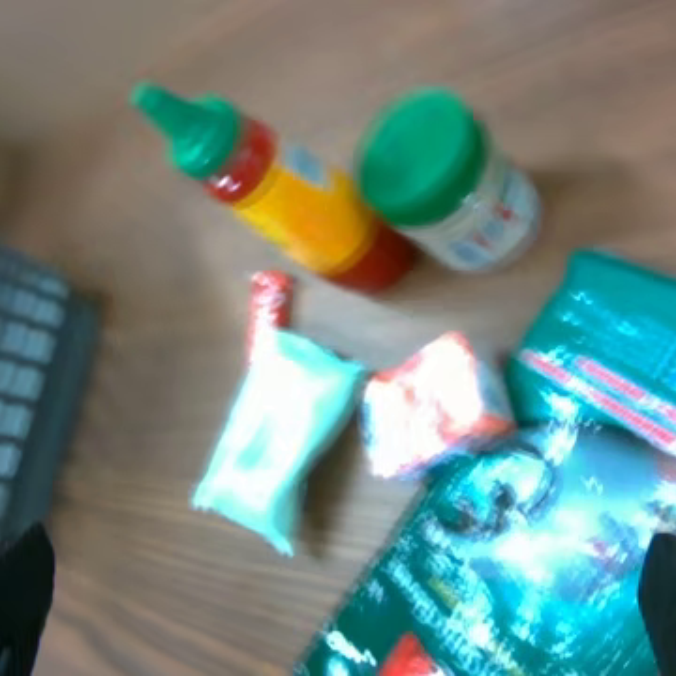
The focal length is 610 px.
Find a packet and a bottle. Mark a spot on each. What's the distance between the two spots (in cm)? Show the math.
Packet: at (297, 397), depth ~ 36.3 cm
Bottle: at (288, 194), depth ~ 30.7 cm
Difference across the image ~ 10.8 cm
Depth difference = 36.3 - 30.7 = 5.6 cm
Straight-line distance = sqrt(difference across the image**2 + depth difference**2) = sqrt(10.8**2 + 5.6**2) = 12.2 cm
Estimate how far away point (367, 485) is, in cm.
35.0
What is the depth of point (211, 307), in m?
0.505
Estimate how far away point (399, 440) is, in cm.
30.7
